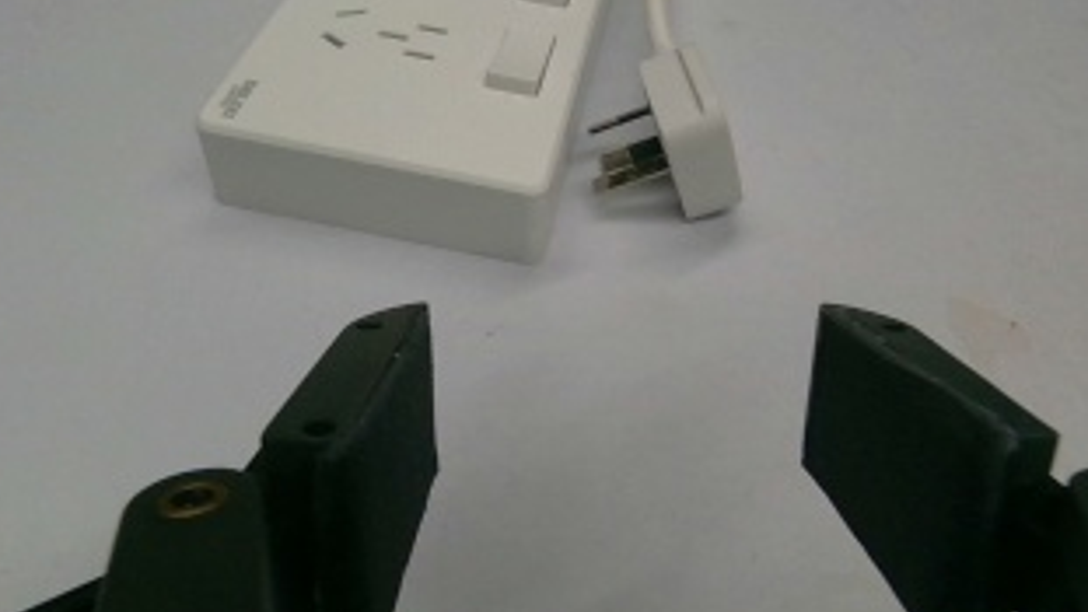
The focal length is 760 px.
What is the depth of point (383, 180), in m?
0.182
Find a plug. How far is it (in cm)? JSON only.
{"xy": [690, 152], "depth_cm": 18.8}
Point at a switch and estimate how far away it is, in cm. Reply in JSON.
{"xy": [519, 64], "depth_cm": 19.9}
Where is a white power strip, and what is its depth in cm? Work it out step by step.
Position in the image: (386, 120)
Edge pixels: (255, 37), (574, 101)
Apparent size = √((574 - 255)² + (101 - 37)²) = 325 px
Actual size ≈ 8.6 cm
Distance = focal length · actual size / apparent size = 760 · 8.6 / 325 = 20.1 cm
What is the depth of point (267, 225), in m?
0.193
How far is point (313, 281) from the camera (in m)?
0.184
